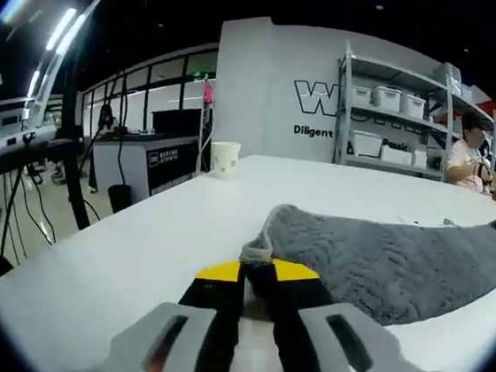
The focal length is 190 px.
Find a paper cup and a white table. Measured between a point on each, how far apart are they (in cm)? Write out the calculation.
Paper cup: at (225, 158), depth ≈ 43.3 cm
White table: at (145, 250), depth ≈ 16.2 cm
Gap in the image plane ≈ 12.9 cm
Depth gap = 43.3 - 16.2 = 27.1 cm
Straight-line distance = √(gap in the image plane² + depth gap²) = √(12.9² + 27.1²) = 30.0 cm
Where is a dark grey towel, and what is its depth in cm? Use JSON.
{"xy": [393, 259], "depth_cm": 14.0}
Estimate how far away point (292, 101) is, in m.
2.333
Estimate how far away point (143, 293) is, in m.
0.108
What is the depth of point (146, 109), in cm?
335.2
